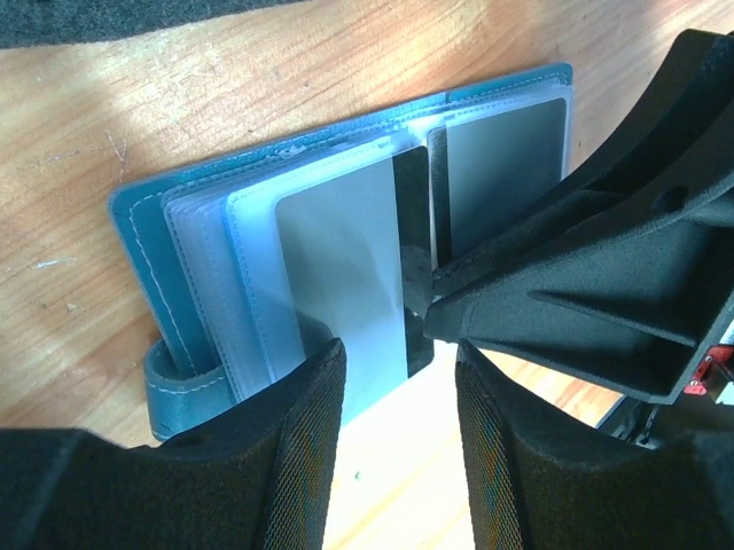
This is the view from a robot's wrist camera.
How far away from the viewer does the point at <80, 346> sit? 0.123 m
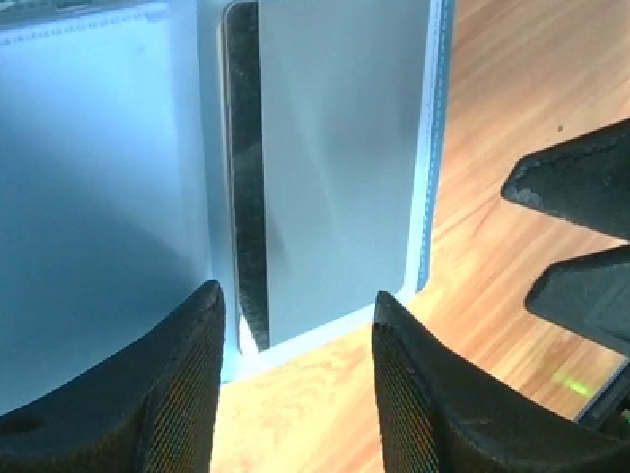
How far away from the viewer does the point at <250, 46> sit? 0.136 m
